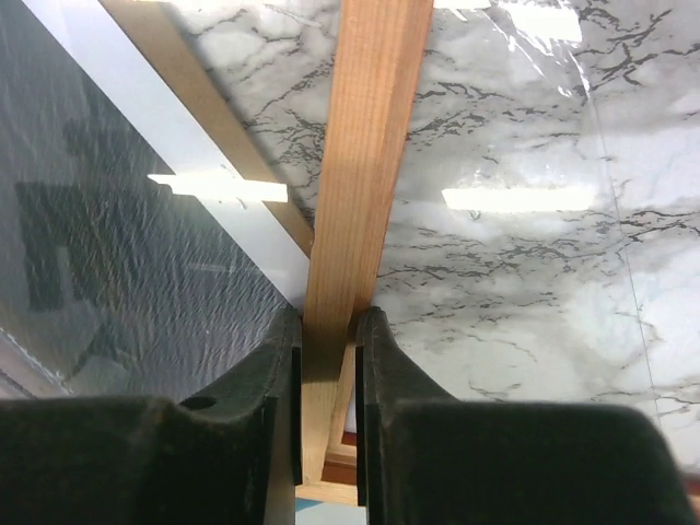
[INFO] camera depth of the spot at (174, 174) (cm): 13.0
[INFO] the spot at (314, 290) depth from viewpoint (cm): 12.8
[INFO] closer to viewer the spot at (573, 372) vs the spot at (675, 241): spot at (675, 241)
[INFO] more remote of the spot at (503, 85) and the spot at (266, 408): spot at (503, 85)
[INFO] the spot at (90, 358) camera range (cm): 17.1
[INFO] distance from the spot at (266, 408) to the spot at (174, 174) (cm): 8.8
